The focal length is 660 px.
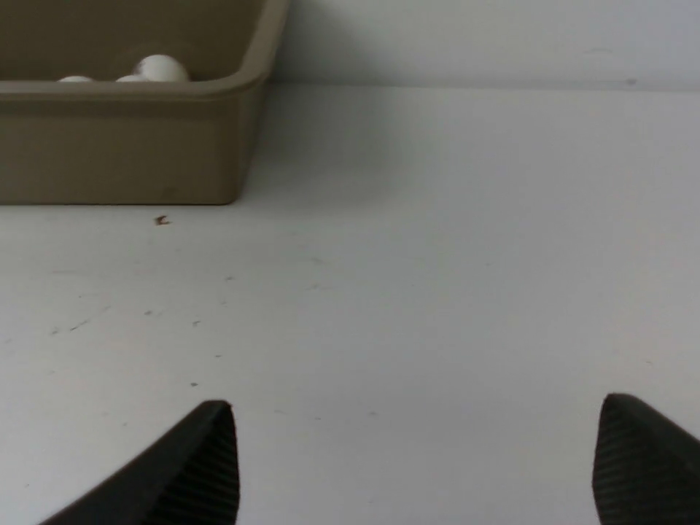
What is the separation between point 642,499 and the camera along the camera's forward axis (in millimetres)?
96

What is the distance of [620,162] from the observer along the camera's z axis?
464 millimetres

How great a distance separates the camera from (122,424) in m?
0.294

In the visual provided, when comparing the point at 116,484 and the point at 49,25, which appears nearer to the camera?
the point at 116,484

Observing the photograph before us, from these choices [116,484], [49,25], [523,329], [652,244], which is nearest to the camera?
[116,484]

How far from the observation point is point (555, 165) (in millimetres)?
461

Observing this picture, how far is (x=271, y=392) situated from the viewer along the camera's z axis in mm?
305

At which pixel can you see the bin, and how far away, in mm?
[79, 146], 384 mm

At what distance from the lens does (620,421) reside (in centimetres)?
10.2

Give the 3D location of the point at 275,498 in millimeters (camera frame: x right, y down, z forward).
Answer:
(-29, 94, 264)

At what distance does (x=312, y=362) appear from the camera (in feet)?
1.049

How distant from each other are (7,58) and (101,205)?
0.214 m

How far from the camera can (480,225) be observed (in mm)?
406

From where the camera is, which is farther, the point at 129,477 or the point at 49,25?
the point at 49,25

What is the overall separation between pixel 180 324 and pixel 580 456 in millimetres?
202

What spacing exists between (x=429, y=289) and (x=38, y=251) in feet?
0.733

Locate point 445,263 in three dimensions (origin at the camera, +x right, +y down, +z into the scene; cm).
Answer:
(5.5, 0.1, 37.7)

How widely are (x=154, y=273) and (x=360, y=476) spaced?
17.3cm
